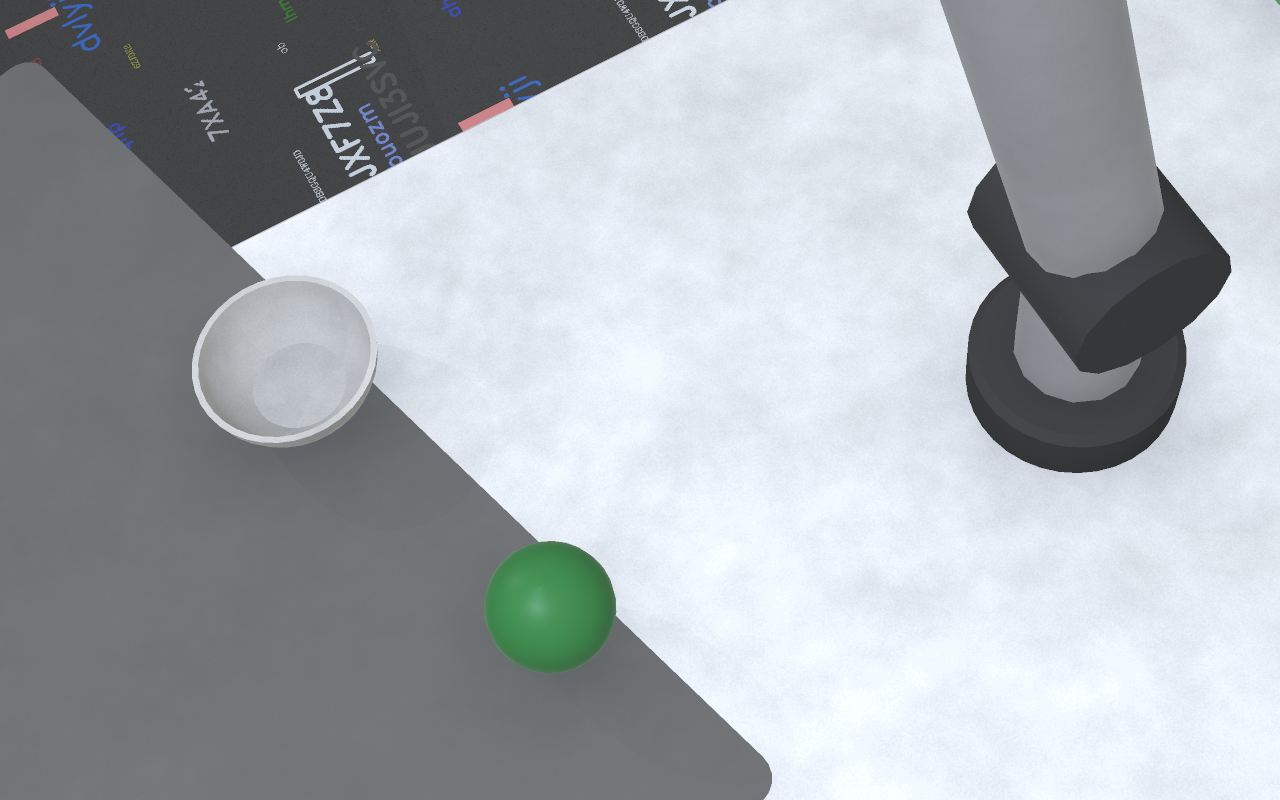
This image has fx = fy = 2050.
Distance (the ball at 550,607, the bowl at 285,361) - 20.9cm
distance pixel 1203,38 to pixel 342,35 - 138.6cm
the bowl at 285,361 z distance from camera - 97.7cm
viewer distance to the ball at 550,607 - 85.4cm
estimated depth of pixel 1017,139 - 68.7cm
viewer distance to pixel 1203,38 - 101.0cm
